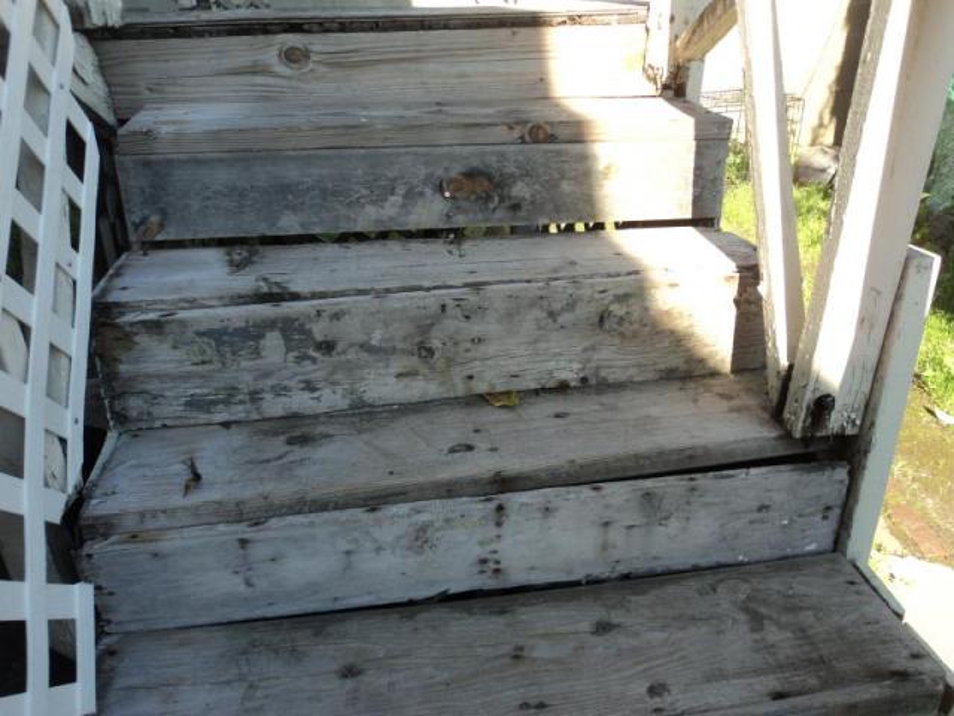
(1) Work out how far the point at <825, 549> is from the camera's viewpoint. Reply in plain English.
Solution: The camera is separated from the point at <825, 549> by 1.60 metres.
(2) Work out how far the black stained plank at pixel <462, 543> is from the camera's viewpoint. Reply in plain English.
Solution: The camera is separated from the black stained plank at pixel <462, 543> by 1.50 metres.
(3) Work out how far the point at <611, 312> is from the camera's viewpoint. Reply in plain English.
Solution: The camera is separated from the point at <611, 312> by 1.62 metres.
